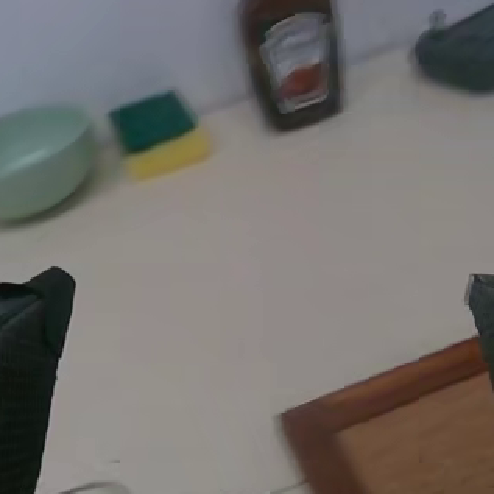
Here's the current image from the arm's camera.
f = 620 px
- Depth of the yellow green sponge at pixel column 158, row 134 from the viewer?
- 50.9 cm
